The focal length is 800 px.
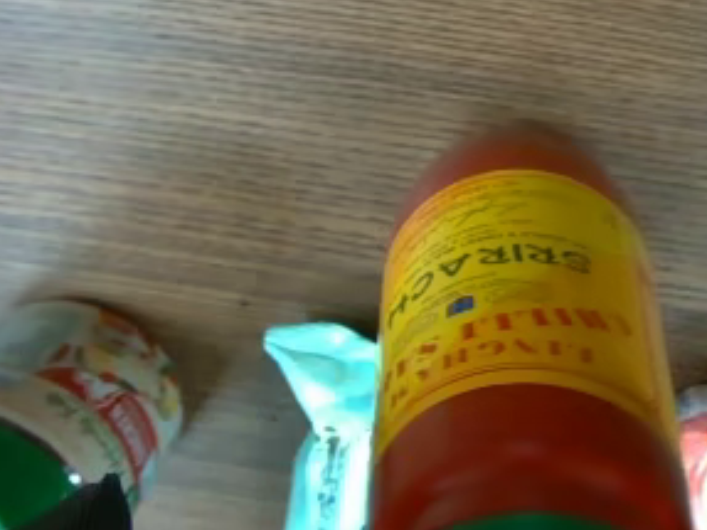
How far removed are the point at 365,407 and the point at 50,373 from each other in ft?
0.27

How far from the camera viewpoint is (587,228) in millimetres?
148

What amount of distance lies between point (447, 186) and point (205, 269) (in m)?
0.10

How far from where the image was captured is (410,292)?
0.479 feet

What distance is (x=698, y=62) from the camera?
196 mm

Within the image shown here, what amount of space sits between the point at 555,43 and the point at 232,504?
18.3 cm

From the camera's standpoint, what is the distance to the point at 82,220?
24.5 centimetres

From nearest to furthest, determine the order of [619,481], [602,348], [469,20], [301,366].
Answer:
[619,481] → [602,348] → [469,20] → [301,366]

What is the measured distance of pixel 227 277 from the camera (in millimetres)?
244

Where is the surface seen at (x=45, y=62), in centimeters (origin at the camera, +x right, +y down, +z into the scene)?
(-8.3, -5.5, 22.6)

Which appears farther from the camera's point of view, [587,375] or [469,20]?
[469,20]

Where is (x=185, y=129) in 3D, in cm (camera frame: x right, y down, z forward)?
(-4.6, -3.8, 22.7)

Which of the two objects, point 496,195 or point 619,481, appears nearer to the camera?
point 619,481

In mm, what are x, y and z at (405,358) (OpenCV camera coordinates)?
(9, 15, 129)

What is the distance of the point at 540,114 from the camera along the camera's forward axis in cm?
20.9

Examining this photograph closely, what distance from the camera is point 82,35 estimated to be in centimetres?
22.2

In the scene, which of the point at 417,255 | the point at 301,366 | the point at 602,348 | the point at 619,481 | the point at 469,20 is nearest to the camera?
the point at 619,481

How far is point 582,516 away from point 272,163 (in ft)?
0.51

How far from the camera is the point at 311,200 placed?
23.0 cm

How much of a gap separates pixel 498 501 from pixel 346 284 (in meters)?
0.15

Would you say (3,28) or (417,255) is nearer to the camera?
(417,255)

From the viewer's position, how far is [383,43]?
0.683 ft

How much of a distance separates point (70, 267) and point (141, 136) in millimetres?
49
